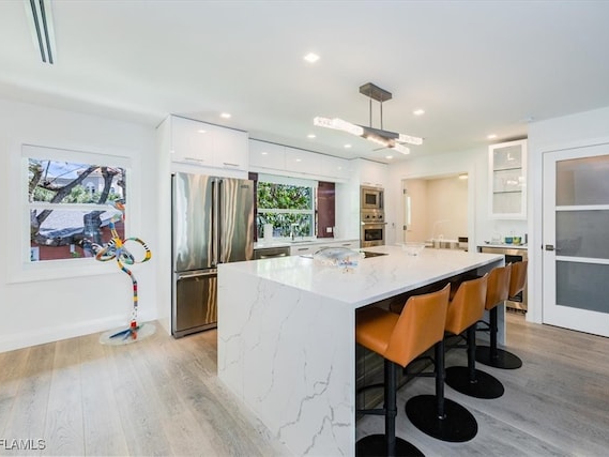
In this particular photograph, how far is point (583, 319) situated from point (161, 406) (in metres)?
4.43

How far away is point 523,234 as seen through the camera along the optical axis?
4.27 m

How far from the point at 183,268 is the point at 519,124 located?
4453mm

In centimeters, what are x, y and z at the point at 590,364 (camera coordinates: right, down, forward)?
(257, 122, 255)

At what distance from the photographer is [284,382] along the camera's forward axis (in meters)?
1.75

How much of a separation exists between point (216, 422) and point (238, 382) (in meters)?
0.30

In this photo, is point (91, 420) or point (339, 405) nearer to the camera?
point (339, 405)

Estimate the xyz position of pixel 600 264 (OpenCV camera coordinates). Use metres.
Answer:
(3.38, 0.41, 3.22)

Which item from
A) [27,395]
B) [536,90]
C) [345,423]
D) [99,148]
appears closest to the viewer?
[345,423]

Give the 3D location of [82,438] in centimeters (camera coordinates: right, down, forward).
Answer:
(-134, 127, 182)

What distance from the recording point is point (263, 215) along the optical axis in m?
4.80

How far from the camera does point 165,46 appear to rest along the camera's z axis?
2.06m

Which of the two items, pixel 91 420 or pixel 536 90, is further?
pixel 536 90

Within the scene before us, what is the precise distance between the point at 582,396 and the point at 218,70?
147 inches

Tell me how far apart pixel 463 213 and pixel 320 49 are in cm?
537

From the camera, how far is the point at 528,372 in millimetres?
2431

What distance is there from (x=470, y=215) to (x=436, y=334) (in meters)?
3.84

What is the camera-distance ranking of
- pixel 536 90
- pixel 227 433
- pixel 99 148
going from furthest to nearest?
1. pixel 99 148
2. pixel 536 90
3. pixel 227 433

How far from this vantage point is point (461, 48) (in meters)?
2.01

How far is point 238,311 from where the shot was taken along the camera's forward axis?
2197mm

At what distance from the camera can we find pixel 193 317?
11.2 feet

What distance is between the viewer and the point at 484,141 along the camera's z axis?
14.3ft

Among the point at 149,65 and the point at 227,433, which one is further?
the point at 149,65
